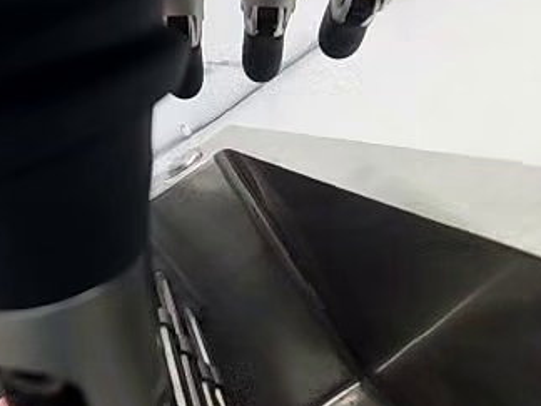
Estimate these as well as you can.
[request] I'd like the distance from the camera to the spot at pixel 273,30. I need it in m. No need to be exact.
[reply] approx. 0.17 meters
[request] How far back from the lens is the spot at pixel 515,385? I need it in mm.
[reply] approx. 87 millimeters
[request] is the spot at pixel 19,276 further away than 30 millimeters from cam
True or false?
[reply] true
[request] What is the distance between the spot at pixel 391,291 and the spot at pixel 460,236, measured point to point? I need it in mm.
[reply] approx. 61 millimeters
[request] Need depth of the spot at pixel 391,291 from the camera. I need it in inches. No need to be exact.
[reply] approx. 6 inches
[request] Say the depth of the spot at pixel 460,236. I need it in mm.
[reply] approx. 88 millimeters
